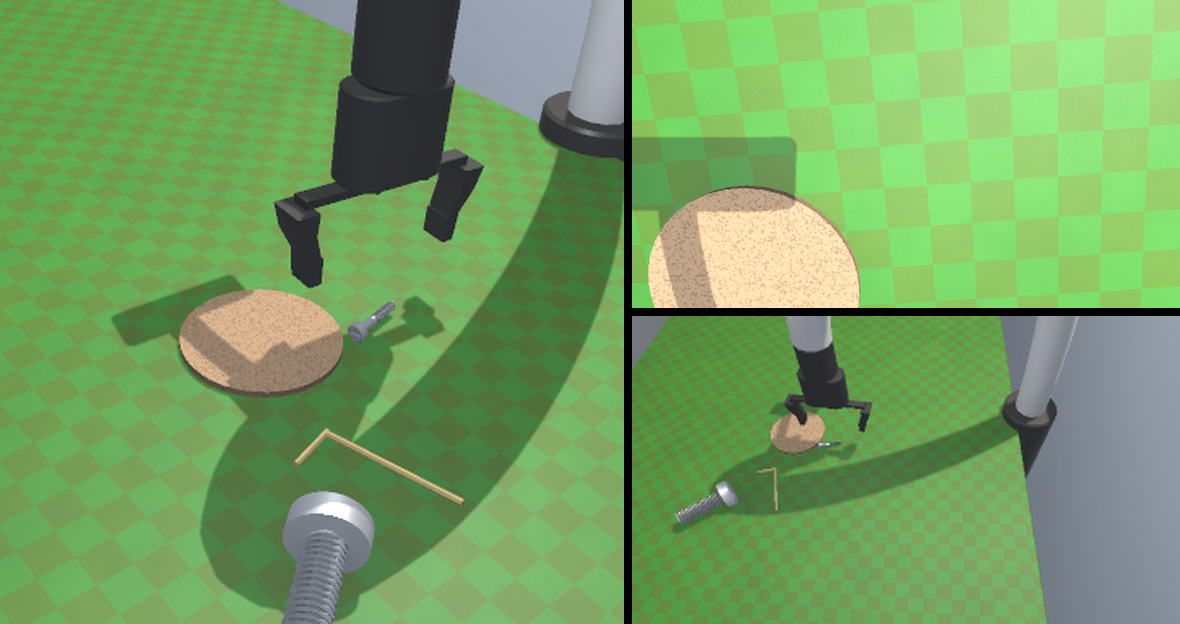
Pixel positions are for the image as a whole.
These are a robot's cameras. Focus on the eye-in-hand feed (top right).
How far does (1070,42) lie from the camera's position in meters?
0.162

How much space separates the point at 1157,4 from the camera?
158mm

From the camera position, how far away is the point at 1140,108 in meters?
0.166

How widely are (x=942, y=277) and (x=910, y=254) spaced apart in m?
0.017

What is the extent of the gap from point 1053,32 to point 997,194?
0.068 m

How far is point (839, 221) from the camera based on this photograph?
0.183m

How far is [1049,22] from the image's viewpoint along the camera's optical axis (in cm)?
16.1

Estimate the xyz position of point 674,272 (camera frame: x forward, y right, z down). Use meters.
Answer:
(0.188, -0.101, 0.052)

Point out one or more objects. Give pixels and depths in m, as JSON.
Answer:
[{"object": "coaster", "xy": [753, 278], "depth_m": 0.187}]

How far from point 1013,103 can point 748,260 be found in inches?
5.12

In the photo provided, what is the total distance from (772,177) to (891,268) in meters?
0.064

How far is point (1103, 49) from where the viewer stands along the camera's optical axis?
162 millimetres

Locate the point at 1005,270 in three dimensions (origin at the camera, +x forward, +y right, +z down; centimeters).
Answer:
(18.4, 4.4, 5.1)

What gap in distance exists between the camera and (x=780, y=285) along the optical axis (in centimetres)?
18.7

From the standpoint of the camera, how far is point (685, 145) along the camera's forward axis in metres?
0.179
